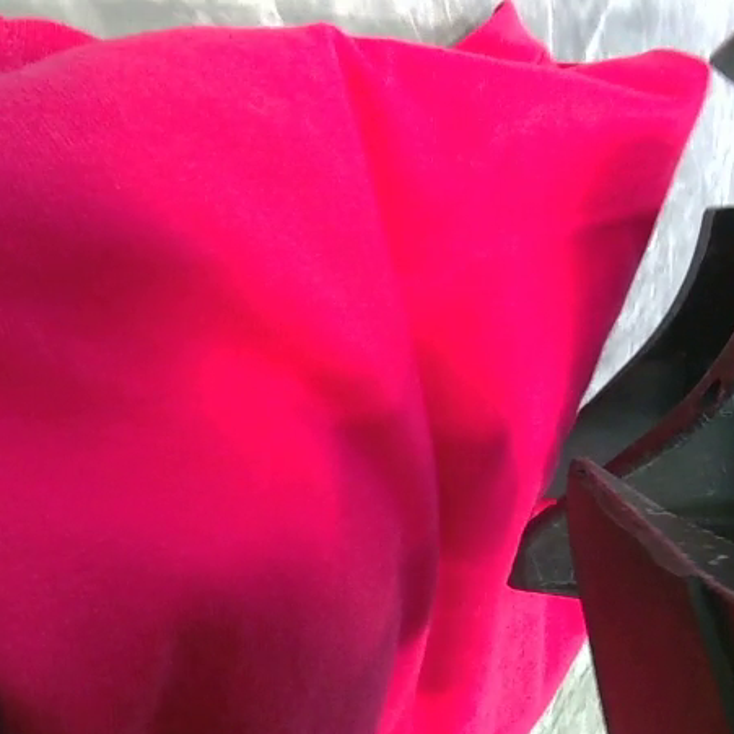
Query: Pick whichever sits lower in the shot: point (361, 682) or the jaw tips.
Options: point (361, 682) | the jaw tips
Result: point (361, 682)
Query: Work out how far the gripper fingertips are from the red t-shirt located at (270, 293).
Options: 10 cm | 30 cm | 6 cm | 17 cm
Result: 6 cm
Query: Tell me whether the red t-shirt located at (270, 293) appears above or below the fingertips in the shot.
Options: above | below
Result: above
